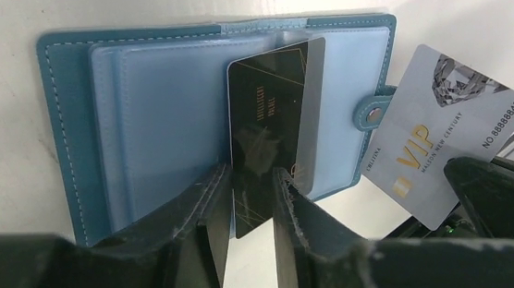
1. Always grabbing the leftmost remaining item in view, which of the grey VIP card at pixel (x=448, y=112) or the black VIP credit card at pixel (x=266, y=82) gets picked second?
the grey VIP card
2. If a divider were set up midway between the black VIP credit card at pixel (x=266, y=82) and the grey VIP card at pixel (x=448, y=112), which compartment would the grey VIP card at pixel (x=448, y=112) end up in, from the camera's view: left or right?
right
